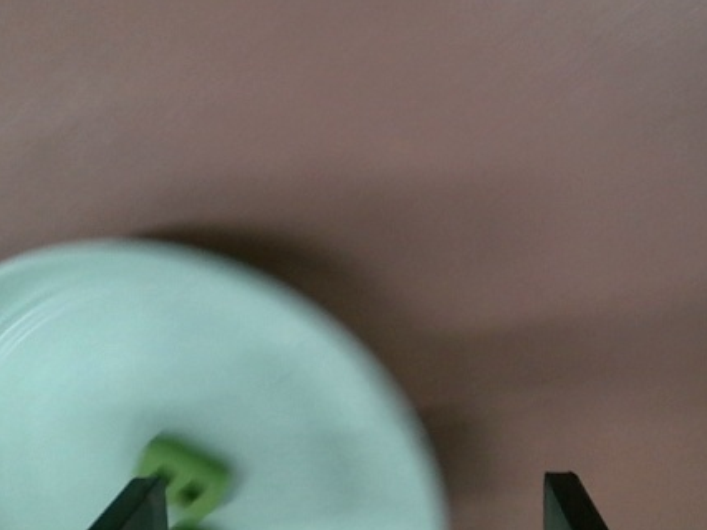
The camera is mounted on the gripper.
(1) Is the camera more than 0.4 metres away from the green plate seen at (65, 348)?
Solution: nope
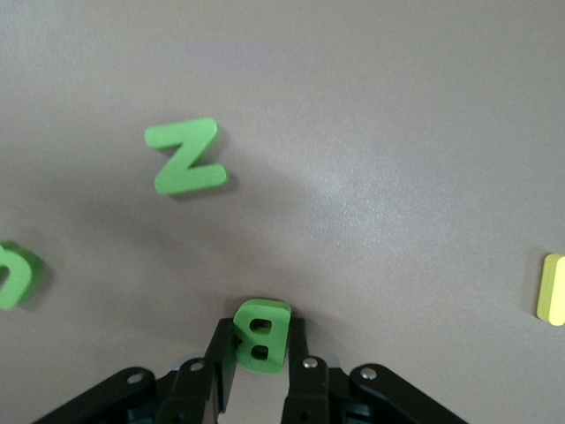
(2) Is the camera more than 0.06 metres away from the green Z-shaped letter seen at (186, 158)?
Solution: yep
